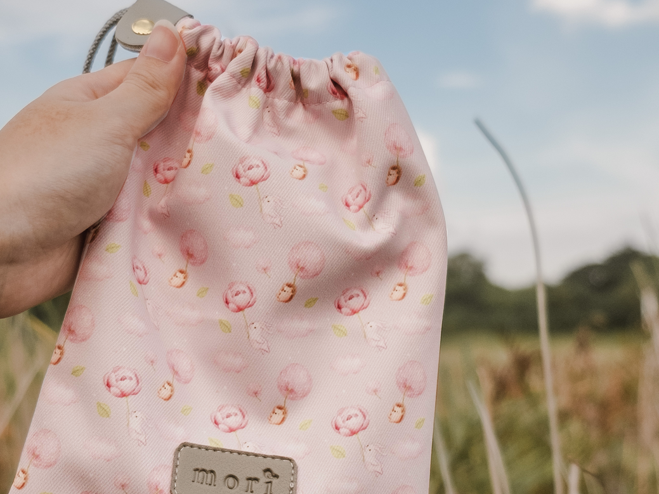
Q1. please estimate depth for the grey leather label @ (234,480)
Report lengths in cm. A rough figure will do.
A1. About 49 centimetres from the camera.

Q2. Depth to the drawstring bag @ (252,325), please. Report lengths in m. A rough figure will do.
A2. It's about 0.51 metres away.

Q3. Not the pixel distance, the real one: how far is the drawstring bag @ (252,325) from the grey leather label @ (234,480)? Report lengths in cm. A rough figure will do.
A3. Looks like 6 centimetres.

